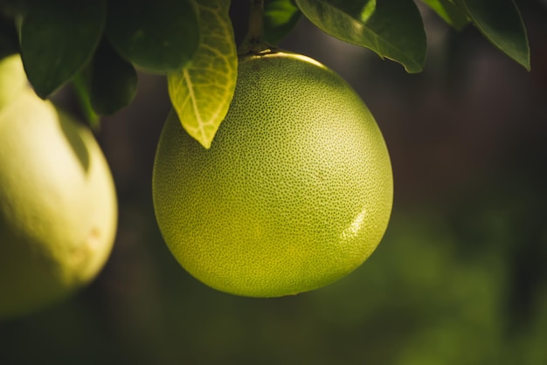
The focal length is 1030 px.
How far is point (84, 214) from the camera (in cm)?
84.7
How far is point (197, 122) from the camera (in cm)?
58.4
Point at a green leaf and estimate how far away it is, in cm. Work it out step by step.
Location: (111, 80)
Edges: (107, 41), (113, 113)
Size in pixels = √((113 − 107)² + (113 − 41)²) = 72 px
Physical size ≈ 4.5 cm
Depth = focal length × physical size ÷ size in pixels = 1030 × 4.5 ÷ 72 = 64.4 cm
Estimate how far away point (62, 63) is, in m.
0.574
